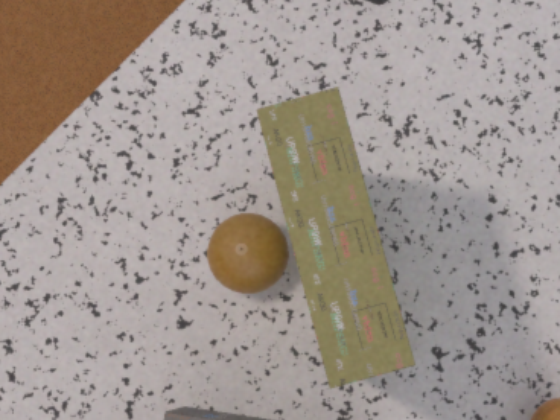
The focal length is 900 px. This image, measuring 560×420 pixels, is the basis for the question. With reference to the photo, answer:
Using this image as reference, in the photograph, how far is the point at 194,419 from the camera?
2.696 ft

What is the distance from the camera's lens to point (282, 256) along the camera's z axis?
85.9 cm

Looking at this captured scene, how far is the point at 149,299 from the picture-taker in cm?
92.4

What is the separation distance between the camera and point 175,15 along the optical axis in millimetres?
967

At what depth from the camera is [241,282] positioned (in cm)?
85.2

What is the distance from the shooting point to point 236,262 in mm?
845
